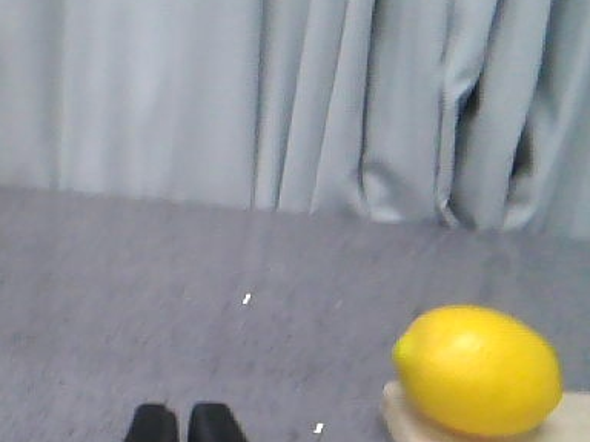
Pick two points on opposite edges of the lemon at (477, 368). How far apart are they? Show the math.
Physical size ≈ 6.5 cm
Edge pixels: (477, 306), (477, 435)
Apparent size = 435 − 306 = 129 px
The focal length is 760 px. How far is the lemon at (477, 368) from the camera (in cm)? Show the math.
Depth = focal length × physical size / apparent size = 760 × 6.5 / 129 = 38.3 cm
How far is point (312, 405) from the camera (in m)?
0.448
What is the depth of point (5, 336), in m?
0.489
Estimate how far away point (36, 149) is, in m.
0.744
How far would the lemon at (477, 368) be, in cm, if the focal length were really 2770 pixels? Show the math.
Depth = focal length × physical size / apparent size = 2770 × 6.5 / 129 = 139.6 cm
